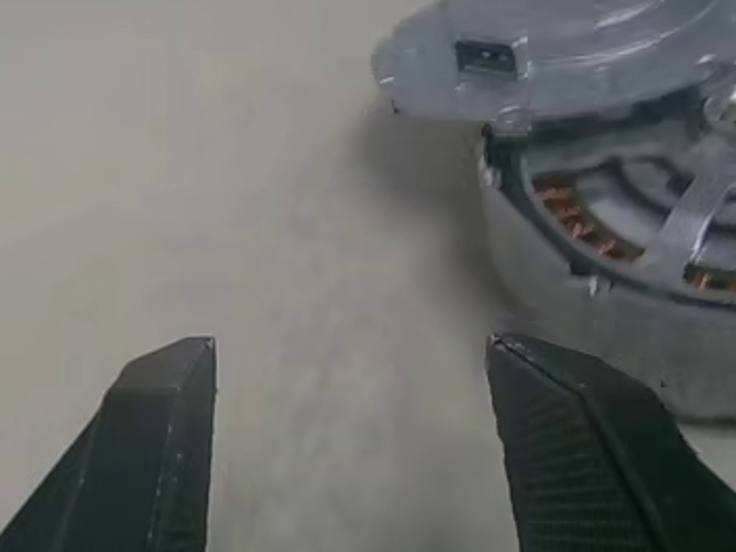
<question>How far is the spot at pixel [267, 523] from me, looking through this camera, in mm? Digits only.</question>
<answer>132</answer>
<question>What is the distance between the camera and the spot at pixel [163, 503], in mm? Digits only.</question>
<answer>66</answer>
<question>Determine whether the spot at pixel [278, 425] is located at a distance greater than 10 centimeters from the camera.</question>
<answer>yes</answer>
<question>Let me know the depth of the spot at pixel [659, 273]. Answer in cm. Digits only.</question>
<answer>12.9</answer>
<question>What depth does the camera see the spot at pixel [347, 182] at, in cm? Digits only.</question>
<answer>19.3</answer>
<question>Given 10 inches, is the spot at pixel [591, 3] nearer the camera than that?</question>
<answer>yes</answer>
